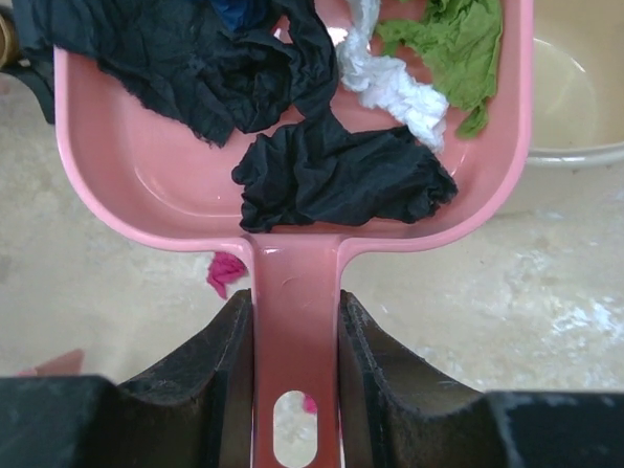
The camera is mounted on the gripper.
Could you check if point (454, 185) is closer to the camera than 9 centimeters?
nope
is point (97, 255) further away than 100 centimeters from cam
nope
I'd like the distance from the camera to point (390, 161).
15.2 centimeters
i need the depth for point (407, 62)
15.8 centimeters
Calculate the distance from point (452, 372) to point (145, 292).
35.9 centimeters
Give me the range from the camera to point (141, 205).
14.7 centimeters
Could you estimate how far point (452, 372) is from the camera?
44.8 centimeters
